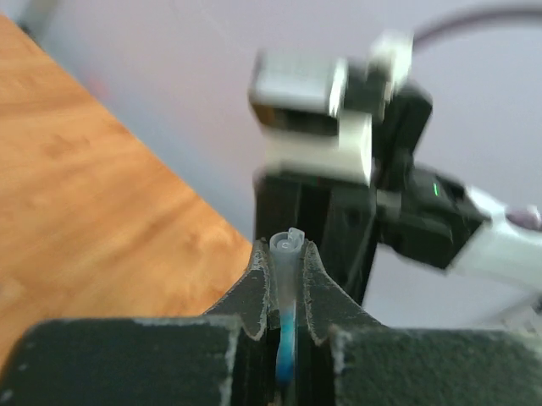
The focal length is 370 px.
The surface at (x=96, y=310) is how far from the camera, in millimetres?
Around 411 millimetres.

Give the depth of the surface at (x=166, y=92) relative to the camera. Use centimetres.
About 69.5 centimetres from the camera.

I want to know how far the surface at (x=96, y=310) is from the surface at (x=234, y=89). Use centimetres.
Roughly 42.6 centimetres in a straight line.

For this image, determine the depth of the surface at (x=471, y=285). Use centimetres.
Maybe 67.1 centimetres.

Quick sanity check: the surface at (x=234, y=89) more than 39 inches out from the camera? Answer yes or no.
No.

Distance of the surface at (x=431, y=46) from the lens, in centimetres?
The depth is 54.3 centimetres.

